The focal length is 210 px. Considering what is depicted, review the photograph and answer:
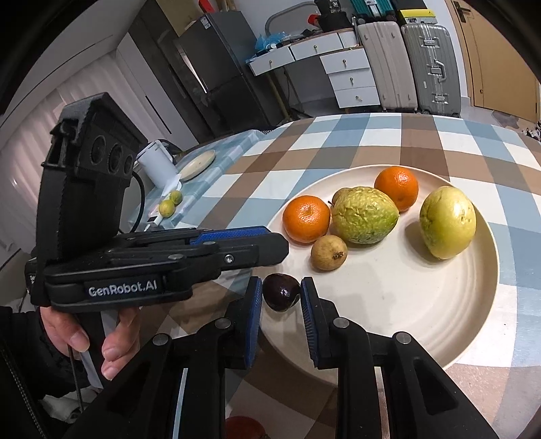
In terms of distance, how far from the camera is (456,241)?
0.101 meters

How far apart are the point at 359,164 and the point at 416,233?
13.3 cm

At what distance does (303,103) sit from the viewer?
1.945 m

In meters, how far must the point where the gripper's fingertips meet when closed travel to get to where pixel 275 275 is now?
0.011

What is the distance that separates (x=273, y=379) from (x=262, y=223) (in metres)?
0.169

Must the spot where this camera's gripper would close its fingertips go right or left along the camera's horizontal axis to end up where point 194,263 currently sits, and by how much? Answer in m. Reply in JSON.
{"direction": "left", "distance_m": 0.040}

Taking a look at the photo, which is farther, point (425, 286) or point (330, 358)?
point (425, 286)

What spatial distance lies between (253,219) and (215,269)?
0.158m

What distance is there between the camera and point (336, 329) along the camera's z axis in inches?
2.79

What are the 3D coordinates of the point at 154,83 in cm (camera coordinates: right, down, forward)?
(-174.1, -208.7, 189.7)

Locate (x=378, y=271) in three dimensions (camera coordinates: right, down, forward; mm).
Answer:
(75, 29, 146)

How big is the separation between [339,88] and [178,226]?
1.585 meters

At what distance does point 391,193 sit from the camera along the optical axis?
153mm

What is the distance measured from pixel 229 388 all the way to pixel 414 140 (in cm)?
36.9

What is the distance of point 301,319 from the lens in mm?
143

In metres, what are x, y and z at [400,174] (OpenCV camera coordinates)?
(0.102, -0.050, 0.149)

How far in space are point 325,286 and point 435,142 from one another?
26.4 centimetres

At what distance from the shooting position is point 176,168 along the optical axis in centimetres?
103.3

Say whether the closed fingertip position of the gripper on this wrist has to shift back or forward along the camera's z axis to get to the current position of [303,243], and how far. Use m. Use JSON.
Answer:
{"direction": "forward", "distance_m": 0.065}

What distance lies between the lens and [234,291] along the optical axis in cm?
19.4

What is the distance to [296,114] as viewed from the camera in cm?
185.3

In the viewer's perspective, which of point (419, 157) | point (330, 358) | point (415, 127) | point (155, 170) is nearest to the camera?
point (330, 358)

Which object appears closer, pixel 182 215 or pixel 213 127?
pixel 182 215

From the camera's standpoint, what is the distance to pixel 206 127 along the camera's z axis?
2.362 m

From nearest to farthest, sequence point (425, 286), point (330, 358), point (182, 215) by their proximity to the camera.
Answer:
1. point (330, 358)
2. point (425, 286)
3. point (182, 215)

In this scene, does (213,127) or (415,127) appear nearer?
(415,127)

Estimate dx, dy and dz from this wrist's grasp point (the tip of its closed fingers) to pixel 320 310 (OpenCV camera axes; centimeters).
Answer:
(1.6, -0.3, -4.4)
